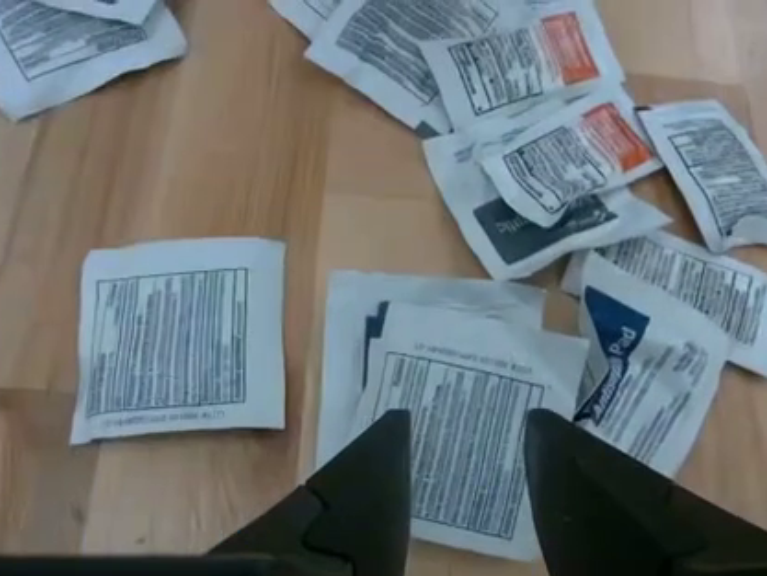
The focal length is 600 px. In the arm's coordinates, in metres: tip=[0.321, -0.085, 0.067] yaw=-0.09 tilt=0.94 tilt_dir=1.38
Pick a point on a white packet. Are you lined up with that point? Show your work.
White packet: at (458, 424)
Spot straight below the gripper: (453, 478)
Error right in the image ≈ 0.000 m
Error up in the image ≈ 0.010 m
Image right, in the arm's axes = (cos(yaw), sin(yaw)) = (cos(-0.09), sin(-0.09)) = (0.996, -0.090)
Image up, in the arm's axes = (-sin(yaw), cos(yaw)) = (0.090, 0.996)
Move = error right * image right + error up * image up = 0.000 * (0.996, -0.090) + 0.010 * (0.090, 0.996) = (0.001, 0.010) m
Goal = tip + move = (0.321, -0.085) + (0.001, 0.010) = (0.322, -0.075) m
Distance to move = sqrt(0.001^2 + 0.010^2) = 0.010 m
Lined up (within 0.02 m)? 0.010 < 0.02, so yes
